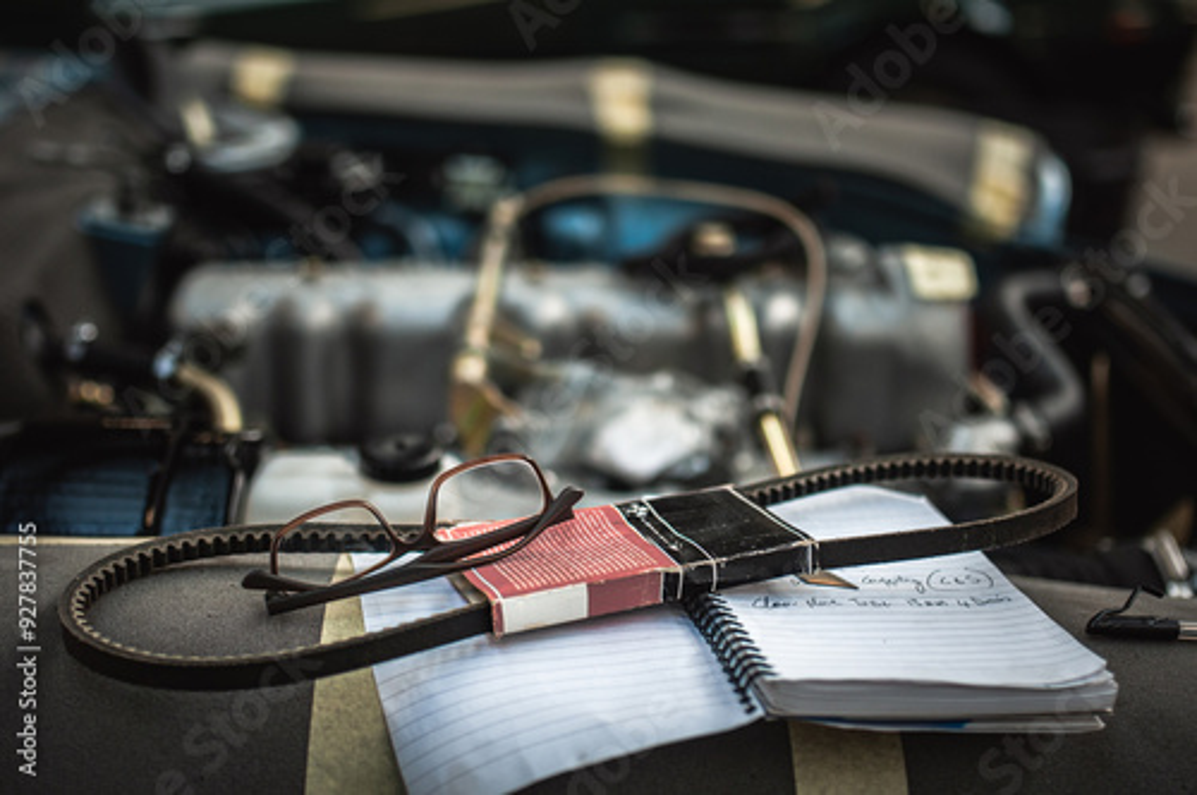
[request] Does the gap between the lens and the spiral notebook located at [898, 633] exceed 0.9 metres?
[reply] No
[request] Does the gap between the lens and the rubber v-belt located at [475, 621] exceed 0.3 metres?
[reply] Yes
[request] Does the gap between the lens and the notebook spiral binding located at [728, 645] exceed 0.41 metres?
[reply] Yes
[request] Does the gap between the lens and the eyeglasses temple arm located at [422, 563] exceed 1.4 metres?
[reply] No
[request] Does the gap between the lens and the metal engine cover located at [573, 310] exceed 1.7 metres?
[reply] No
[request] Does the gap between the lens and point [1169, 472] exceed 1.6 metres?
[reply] No
